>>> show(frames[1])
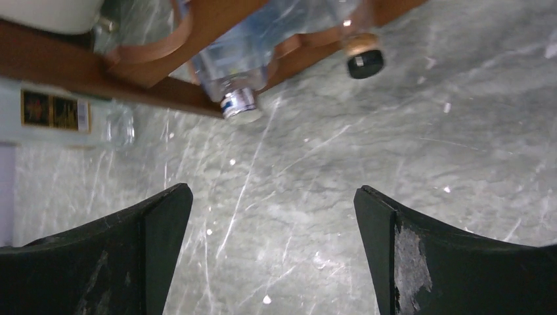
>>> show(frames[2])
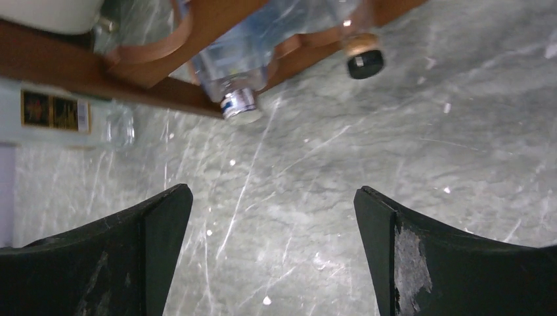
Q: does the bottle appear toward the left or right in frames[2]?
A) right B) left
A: B
